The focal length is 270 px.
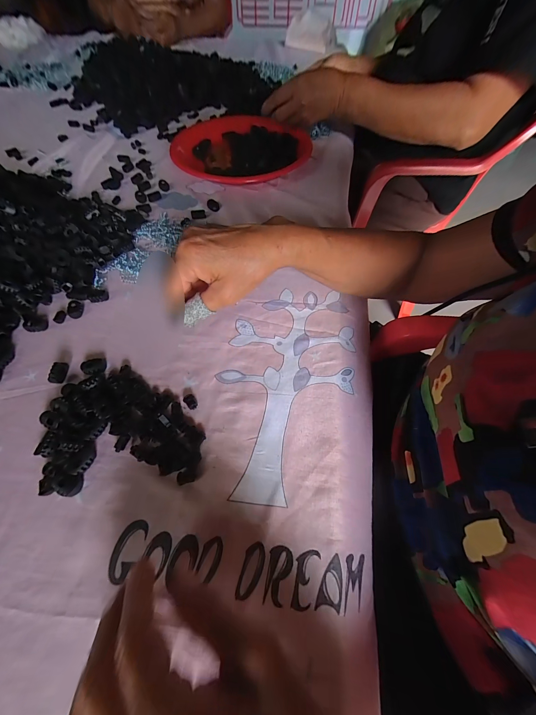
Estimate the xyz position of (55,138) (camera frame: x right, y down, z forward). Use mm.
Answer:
(-438, -452, 553)

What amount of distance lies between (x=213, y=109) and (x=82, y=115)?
0.30 metres

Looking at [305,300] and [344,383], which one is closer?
[344,383]

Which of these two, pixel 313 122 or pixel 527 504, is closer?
pixel 527 504

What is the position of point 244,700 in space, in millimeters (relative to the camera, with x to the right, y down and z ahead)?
(-10, 149, 117)

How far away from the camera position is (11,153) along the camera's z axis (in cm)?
52.2

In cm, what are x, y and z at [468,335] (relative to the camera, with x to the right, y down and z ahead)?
(16.6, -1.8, 22.1)

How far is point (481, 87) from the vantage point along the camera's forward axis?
43.8 centimetres

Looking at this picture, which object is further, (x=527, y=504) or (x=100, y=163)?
(x=100, y=163)

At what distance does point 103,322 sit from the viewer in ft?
1.05

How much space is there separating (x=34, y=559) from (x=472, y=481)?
1.055 feet

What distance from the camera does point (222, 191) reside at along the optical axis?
1.525 feet

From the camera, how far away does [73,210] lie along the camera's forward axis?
37.5 centimetres

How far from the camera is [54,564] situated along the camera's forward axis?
202mm

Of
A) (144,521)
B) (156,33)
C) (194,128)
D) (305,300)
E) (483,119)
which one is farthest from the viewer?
(156,33)

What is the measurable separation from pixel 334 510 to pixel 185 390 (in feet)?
0.57

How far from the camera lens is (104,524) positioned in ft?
0.71

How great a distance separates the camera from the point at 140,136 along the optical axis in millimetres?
566

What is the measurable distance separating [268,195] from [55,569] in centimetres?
52.6

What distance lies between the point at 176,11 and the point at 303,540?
5.170 ft

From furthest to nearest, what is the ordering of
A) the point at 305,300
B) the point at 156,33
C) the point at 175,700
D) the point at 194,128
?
the point at 156,33 > the point at 194,128 > the point at 305,300 > the point at 175,700

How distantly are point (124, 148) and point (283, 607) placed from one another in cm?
74.1

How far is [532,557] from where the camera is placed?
0.14 meters
